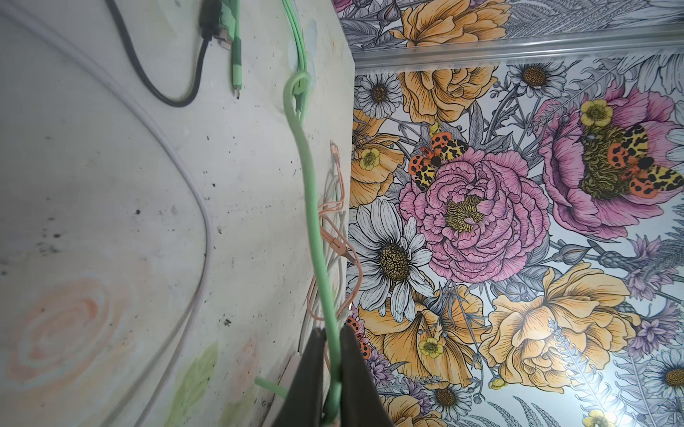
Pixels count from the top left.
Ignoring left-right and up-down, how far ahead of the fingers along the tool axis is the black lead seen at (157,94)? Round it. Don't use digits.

Seven centimetres.

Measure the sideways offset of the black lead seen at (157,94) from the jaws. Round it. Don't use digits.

Nine centimetres to the left.

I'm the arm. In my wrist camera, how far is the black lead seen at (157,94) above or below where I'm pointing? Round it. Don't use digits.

Eight centimetres up.

